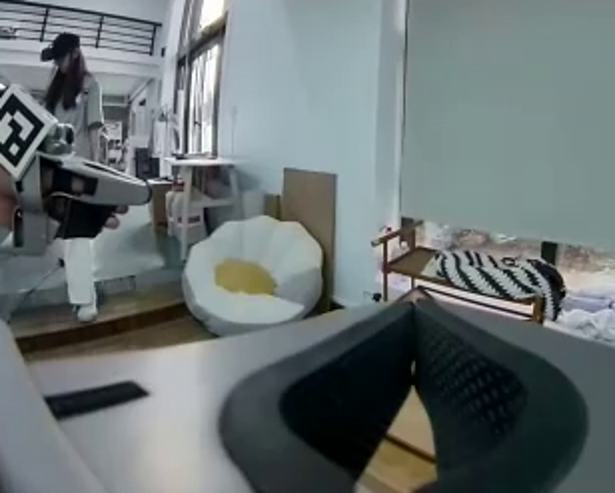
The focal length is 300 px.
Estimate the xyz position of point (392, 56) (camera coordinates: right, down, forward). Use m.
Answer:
(0.430, -1.077, 1.461)

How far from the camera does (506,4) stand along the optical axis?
36.16 inches

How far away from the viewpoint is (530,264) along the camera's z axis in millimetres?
901

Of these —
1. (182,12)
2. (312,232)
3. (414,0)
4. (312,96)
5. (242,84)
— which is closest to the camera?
(414,0)

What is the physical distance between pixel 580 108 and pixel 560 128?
129 mm

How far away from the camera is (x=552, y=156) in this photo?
991 mm

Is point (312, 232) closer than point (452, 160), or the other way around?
point (452, 160)

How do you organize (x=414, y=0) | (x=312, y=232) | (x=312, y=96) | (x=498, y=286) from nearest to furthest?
(x=498, y=286)
(x=414, y=0)
(x=312, y=96)
(x=312, y=232)

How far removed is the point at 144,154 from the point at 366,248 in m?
5.510

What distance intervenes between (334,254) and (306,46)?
148.3 cm

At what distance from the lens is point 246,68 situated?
8.801ft

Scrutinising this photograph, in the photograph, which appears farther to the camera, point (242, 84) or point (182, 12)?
point (182, 12)

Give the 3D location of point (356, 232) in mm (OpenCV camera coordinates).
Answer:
(292, -80, 1871)

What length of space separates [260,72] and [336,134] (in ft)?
3.970

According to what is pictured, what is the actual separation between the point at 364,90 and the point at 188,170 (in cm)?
146.4

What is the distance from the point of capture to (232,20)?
112.19 inches

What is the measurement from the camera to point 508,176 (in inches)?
46.88

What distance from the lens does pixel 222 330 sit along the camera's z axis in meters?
1.820

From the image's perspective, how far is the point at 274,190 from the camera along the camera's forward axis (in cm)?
256.0

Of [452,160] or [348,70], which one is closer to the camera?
[452,160]

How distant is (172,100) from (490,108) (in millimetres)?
6458

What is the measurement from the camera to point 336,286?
7.072ft

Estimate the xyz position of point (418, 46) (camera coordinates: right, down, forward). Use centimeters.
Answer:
(57.6, -113.7, 140.0)
